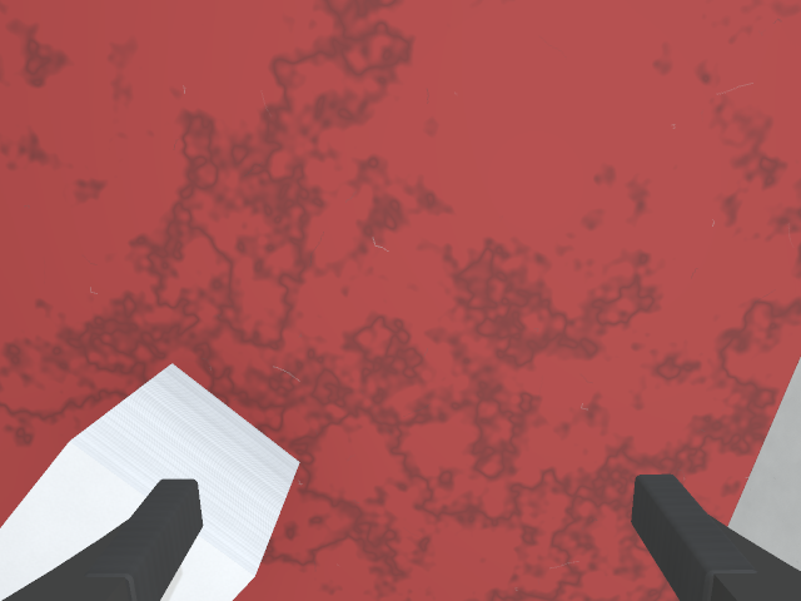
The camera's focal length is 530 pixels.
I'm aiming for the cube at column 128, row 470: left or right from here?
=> left
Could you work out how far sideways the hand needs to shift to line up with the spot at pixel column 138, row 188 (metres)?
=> left: 0.094 m
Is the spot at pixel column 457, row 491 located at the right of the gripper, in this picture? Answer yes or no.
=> yes
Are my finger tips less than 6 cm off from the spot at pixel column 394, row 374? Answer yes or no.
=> no
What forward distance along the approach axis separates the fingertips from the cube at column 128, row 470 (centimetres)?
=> around 2.3 cm
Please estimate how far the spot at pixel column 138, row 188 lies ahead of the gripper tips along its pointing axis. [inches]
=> around 3.2 in
